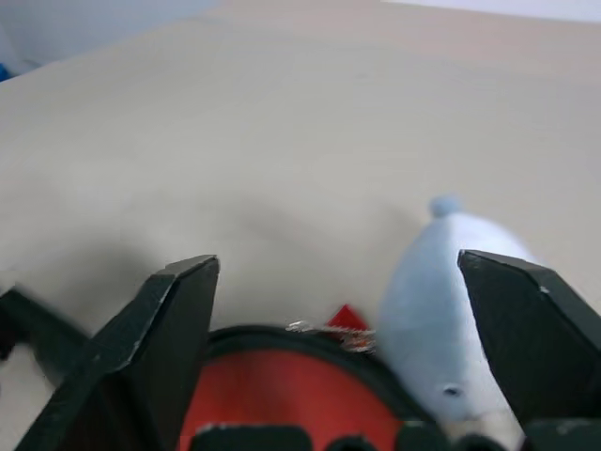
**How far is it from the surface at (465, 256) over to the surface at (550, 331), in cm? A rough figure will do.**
4 centimetres.

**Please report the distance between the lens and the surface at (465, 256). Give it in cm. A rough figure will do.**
10 centimetres.

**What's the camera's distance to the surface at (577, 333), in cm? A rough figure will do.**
6 centimetres.

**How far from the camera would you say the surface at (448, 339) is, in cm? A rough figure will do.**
12 centimetres.

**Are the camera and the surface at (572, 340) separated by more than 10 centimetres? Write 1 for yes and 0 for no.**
0

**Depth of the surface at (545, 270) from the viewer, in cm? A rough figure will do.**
8 centimetres.

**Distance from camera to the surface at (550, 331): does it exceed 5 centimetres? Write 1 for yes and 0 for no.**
1

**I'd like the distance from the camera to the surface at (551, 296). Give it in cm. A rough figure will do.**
7 centimetres.

